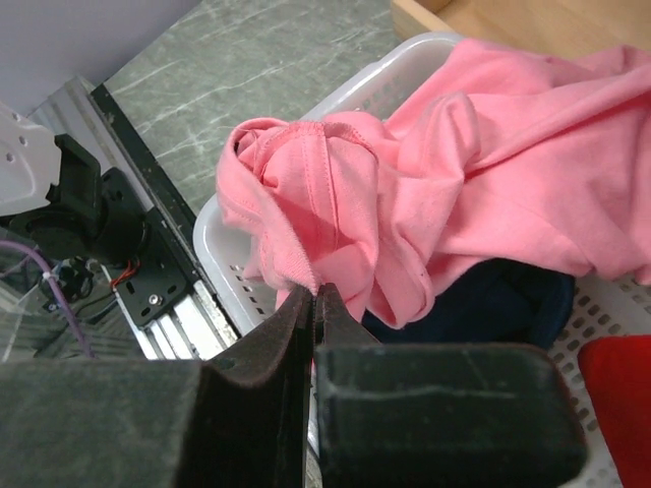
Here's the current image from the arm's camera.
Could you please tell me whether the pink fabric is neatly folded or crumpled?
Crumpled
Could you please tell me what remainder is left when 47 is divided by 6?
The remainder is 5, because 6 times 7 is 42 and 47 minus 42 is 5.
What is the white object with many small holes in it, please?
A plastic laundry basket
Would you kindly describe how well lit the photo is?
The scene is lit well enough that the main objects and their colours are easy to see.
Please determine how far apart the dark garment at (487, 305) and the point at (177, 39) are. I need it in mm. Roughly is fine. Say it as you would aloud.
Five hundred thirty-two millimetres
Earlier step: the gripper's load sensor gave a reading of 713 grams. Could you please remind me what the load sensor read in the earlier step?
The load sensor read 713 grams.
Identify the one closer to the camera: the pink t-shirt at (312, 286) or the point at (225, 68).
The pink t-shirt at (312, 286)
